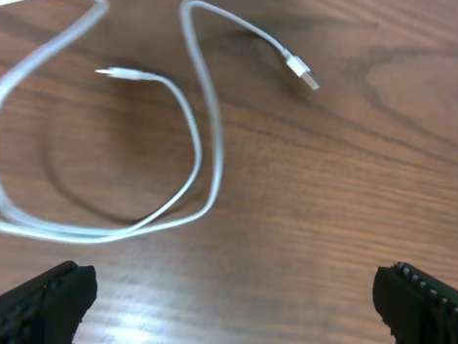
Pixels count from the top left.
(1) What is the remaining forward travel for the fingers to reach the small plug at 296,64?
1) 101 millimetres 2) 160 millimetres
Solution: 2
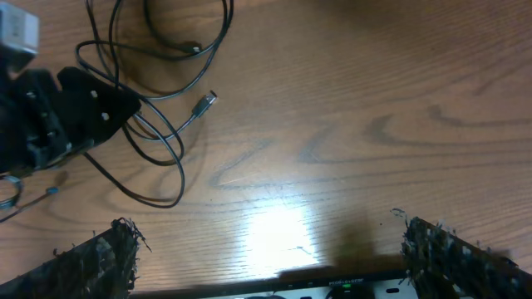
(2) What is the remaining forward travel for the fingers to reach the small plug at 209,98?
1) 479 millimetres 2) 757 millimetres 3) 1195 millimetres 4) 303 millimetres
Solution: 4
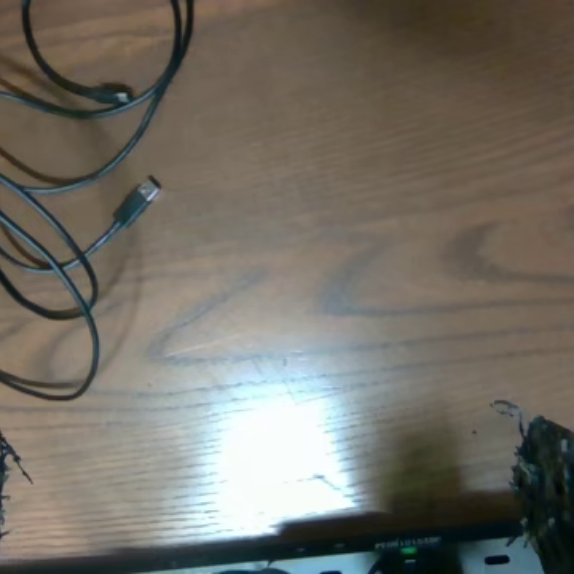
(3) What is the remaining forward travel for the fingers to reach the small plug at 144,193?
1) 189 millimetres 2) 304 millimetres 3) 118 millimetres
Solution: 2
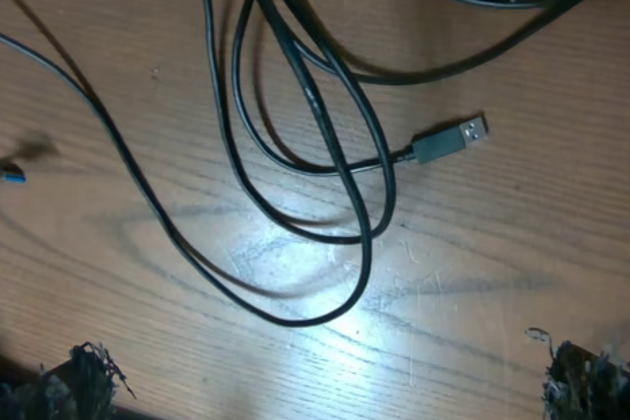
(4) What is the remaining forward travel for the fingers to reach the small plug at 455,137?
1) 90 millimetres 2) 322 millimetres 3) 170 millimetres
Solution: 3
